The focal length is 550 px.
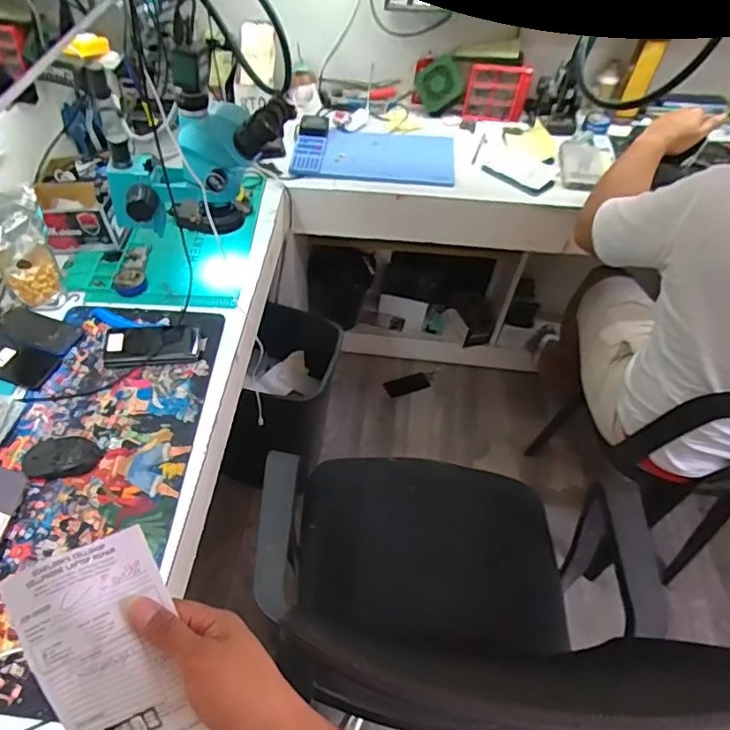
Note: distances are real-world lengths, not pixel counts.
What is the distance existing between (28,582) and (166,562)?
0.353 m

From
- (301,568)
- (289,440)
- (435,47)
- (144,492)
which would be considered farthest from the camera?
(435,47)

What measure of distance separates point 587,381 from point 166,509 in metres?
1.052

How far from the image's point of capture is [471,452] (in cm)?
181.0

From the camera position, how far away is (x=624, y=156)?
1.259 m

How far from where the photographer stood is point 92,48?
975mm

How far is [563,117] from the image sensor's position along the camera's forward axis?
1.466 m

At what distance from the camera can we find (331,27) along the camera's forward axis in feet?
5.373

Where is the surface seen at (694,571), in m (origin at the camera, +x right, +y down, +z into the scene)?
(0.847, 0.555, 1.489)

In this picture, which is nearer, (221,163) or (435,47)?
(221,163)

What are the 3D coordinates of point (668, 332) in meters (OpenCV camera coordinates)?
(0.530, -0.043, 1.080)

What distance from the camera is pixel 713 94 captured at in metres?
1.563

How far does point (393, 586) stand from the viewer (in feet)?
3.026

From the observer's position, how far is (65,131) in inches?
45.18

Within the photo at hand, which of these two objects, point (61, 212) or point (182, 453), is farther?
point (61, 212)

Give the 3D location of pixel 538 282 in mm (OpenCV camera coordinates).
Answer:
(529, -239, 1887)

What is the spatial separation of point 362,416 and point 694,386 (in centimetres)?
98.3

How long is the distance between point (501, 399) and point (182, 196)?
1.291m

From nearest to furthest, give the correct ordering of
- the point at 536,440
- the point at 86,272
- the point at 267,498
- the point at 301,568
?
the point at 267,498
the point at 301,568
the point at 86,272
the point at 536,440

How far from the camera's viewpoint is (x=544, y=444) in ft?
5.747

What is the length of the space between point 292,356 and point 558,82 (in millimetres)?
884

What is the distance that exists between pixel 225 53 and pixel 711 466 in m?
1.404
